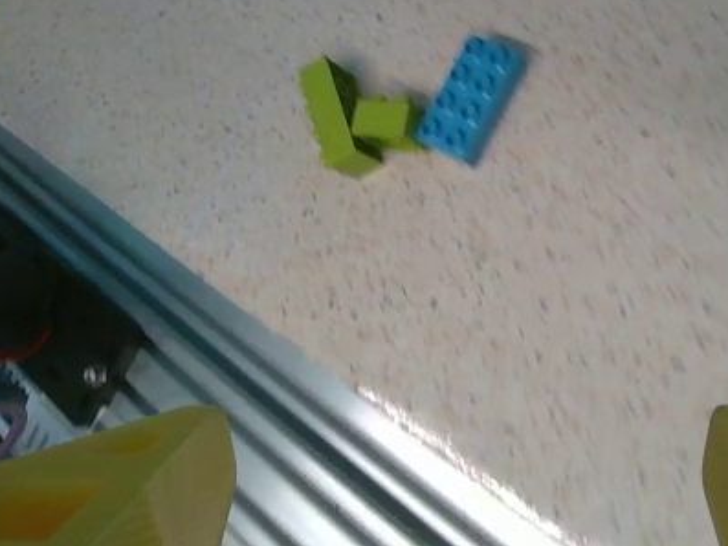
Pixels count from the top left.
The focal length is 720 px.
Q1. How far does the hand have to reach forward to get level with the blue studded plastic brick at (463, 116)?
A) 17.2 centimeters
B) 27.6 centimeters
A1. B

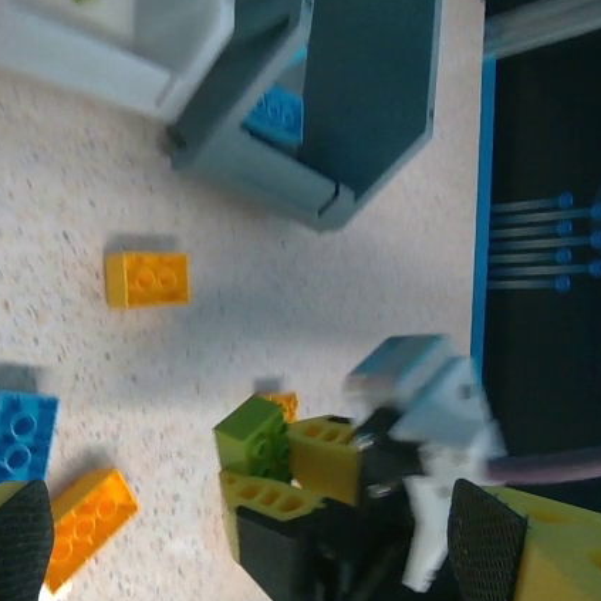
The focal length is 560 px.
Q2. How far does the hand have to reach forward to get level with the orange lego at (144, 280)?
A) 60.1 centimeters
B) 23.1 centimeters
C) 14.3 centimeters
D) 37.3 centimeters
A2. B

